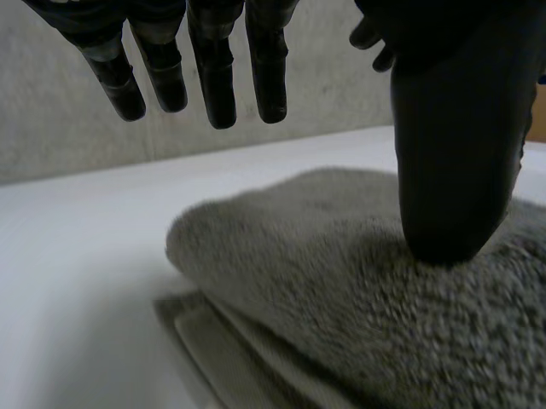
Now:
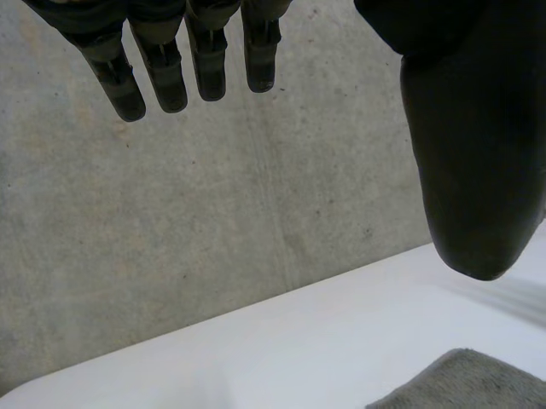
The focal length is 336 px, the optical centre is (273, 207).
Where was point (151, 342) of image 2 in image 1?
out of view
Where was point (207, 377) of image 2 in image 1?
out of view
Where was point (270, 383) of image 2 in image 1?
[87, 227]
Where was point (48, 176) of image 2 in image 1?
out of view
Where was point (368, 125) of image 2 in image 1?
out of view
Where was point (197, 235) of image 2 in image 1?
[13, 57]
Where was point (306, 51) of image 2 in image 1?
out of view
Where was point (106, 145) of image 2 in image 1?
out of view
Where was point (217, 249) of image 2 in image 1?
[48, 86]
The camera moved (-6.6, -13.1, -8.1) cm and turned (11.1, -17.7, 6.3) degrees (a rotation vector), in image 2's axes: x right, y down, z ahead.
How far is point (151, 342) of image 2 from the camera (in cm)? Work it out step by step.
Same point in image 1: out of view, so can't triangulate
Depth ≈ 64.1 cm
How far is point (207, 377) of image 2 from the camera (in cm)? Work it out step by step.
Same point in image 1: out of view, so can't triangulate
Depth ≈ 48.7 cm
